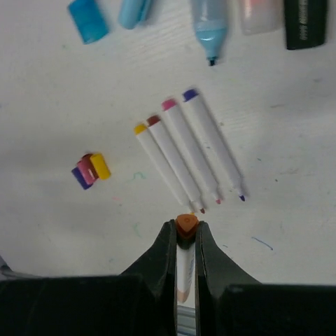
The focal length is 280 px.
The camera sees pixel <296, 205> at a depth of 0.236 m.
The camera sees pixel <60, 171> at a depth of 0.384 m.
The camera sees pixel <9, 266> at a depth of 0.690 m.
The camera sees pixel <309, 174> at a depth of 0.217 m.
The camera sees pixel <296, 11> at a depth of 0.160 m.
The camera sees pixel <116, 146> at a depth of 0.308 m.
